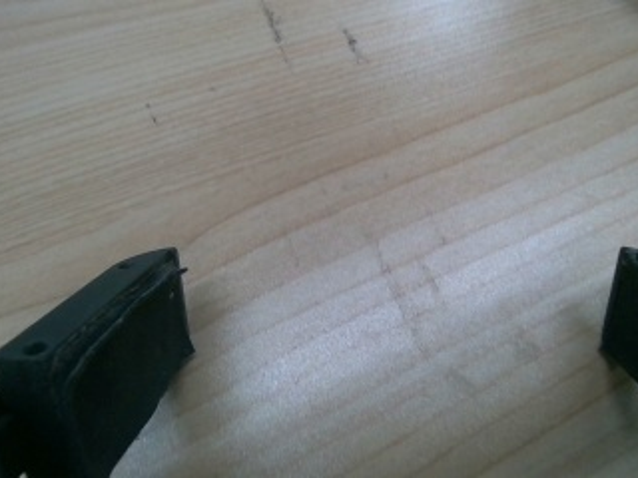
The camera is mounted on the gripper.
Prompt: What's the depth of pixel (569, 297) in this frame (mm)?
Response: 98

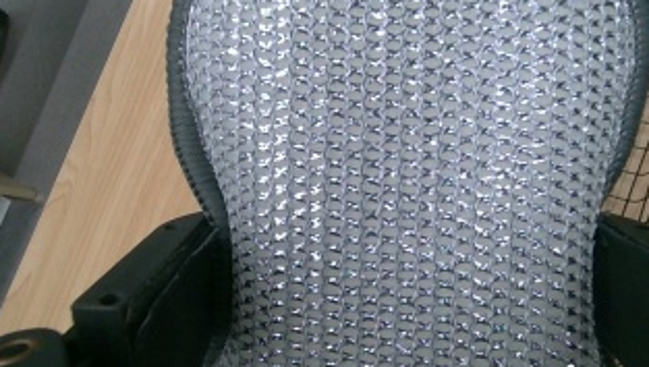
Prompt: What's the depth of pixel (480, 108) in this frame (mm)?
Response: 76

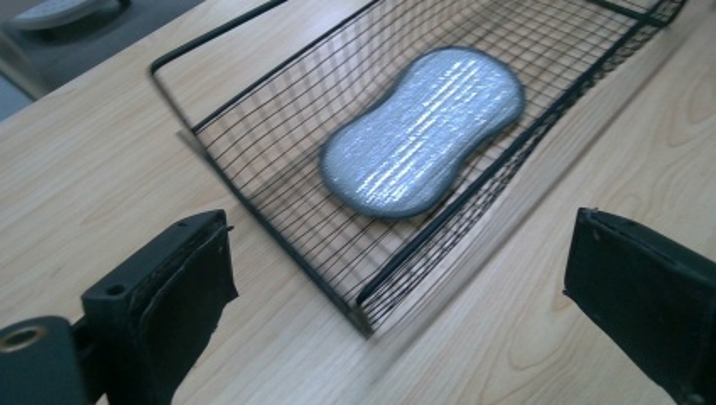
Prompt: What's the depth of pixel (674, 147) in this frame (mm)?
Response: 258

